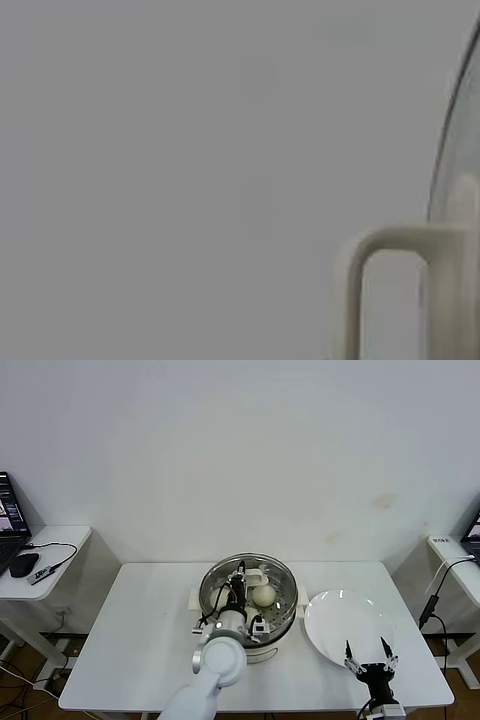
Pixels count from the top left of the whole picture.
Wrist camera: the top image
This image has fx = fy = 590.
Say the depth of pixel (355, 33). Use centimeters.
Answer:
49.2cm or so.
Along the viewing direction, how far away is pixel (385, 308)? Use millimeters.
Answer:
Depth: 510mm.
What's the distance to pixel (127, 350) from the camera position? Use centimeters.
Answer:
About 51.6cm.
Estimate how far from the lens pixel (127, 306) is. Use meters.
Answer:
Roughly 0.517m.
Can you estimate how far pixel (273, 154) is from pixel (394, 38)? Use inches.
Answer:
approx 5.5in
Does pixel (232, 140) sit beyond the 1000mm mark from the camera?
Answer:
Nope
